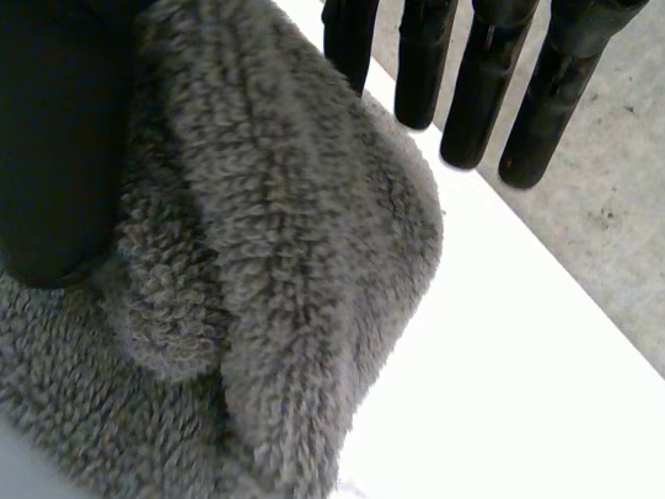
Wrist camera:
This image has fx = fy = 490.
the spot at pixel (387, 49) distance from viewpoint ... 26.3 inches
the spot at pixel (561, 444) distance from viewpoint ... 9.6 inches
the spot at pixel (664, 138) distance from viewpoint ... 20.0 inches
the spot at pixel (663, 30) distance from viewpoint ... 19.6 inches
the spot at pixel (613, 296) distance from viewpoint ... 21.7 inches
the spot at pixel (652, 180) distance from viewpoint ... 20.4 inches
